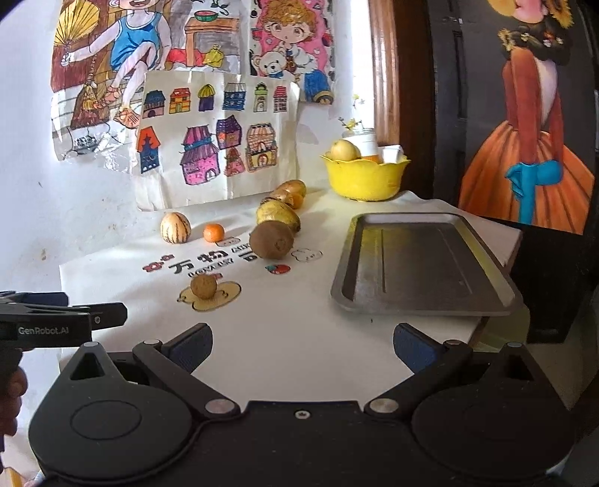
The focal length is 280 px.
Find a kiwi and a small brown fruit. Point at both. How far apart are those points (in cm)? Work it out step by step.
Kiwi: pixel (271, 239), depth: about 34.6 cm
Small brown fruit: pixel (202, 286), depth: about 27.8 cm
Difference in the image plane: about 8.4 cm
Depth difference = 34.6 - 27.8 = 6.8 cm
Straight-line distance = sqrt(difference in the image plane^2 + depth difference^2) = sqrt(8.4^2 + 6.8^2) = 10.8 cm
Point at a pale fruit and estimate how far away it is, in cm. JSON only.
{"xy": [341, 149], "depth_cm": 53.9}
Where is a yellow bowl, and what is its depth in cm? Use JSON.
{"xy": [362, 180], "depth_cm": 56.4}
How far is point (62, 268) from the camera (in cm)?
33.4
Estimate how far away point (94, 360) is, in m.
0.067
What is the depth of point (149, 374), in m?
0.067
